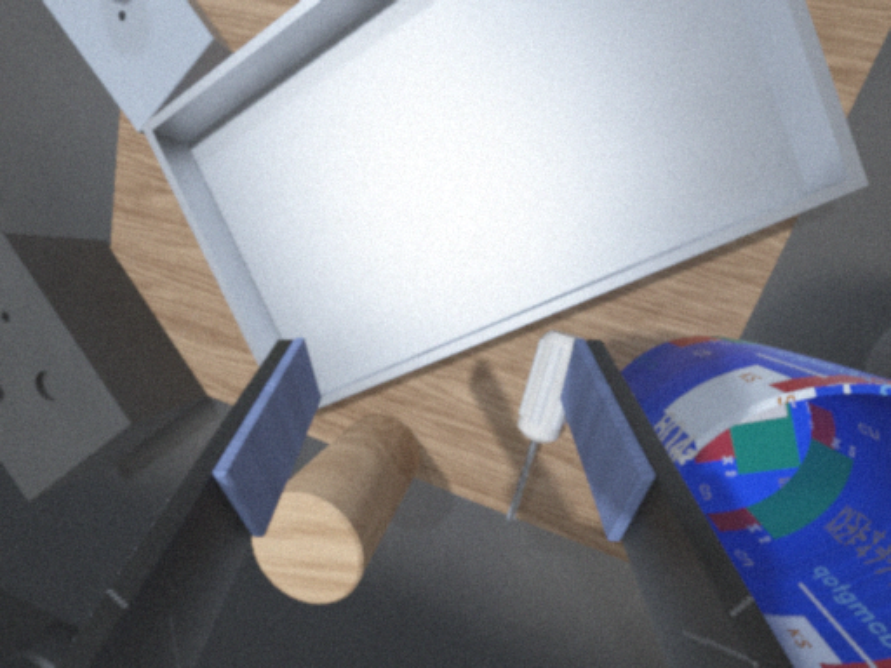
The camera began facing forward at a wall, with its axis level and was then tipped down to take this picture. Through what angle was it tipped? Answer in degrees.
75
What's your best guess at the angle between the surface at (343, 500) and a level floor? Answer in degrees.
90
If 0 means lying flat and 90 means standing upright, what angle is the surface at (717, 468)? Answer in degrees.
0
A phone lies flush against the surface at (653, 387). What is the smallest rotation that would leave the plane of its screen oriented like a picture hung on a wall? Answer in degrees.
1
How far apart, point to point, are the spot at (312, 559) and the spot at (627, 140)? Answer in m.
0.227
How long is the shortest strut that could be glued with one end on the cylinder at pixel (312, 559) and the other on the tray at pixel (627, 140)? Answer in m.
0.019
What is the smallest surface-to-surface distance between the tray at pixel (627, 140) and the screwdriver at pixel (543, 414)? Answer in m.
0.010
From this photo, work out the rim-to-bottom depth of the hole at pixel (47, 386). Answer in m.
0.003
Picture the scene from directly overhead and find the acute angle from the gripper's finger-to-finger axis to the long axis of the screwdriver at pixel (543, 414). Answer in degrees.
77
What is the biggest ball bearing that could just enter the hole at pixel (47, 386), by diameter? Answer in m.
0.018
